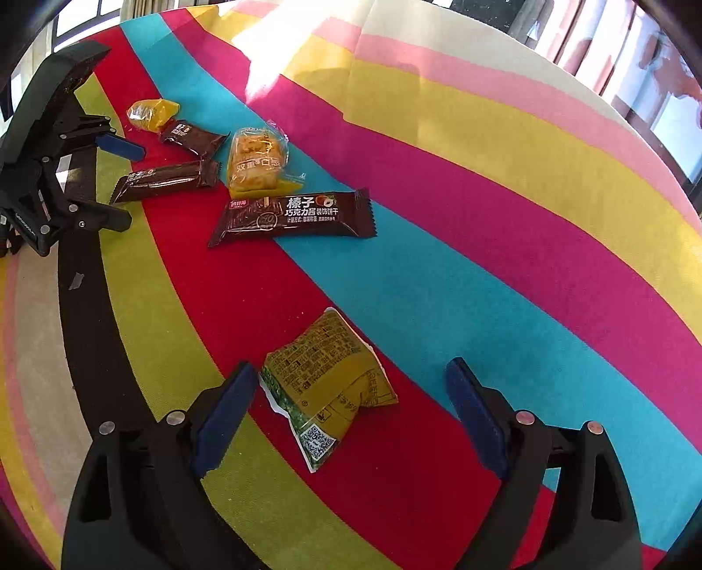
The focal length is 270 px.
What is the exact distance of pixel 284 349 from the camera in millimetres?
100

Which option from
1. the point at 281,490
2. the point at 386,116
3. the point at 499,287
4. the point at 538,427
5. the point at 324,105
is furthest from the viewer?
the point at 324,105

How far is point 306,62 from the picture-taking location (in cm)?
15.1

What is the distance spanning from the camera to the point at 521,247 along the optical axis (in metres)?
0.111

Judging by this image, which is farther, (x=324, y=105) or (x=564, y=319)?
(x=324, y=105)

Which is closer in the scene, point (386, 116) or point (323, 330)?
point (323, 330)

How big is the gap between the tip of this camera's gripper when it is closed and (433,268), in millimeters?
62

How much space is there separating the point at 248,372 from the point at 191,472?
56mm

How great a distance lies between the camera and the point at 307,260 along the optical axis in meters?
0.151

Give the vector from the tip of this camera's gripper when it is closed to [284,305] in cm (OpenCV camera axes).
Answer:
(-3.7, -2.9, 0.7)

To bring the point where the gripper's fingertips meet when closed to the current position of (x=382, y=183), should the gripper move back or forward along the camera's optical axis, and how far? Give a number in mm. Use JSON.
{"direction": "forward", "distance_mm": 24}

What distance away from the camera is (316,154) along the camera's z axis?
0.570 ft

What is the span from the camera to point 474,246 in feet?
0.408

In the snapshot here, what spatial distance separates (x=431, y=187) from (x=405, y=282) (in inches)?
2.16

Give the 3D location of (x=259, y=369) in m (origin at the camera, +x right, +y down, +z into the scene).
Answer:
(-0.044, 0.037, 0.118)

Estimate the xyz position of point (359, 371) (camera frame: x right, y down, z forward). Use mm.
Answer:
(3, 30, 97)

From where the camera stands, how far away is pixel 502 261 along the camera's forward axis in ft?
0.380

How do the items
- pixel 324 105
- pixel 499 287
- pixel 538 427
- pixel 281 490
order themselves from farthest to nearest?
pixel 324 105, pixel 499 287, pixel 281 490, pixel 538 427

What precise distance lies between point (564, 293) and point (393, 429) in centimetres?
9.9

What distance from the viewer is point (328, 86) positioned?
153mm

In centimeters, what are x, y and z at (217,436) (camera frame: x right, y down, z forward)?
(-4.4, 4.7, 7.1)

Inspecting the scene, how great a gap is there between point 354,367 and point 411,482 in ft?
0.183

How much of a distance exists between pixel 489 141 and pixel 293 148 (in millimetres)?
136

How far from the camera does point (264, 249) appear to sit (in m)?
0.154

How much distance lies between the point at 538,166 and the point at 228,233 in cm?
17.2

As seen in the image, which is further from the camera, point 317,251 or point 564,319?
point 317,251

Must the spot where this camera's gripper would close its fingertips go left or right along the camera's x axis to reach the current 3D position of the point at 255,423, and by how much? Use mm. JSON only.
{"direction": "left", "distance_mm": 45}
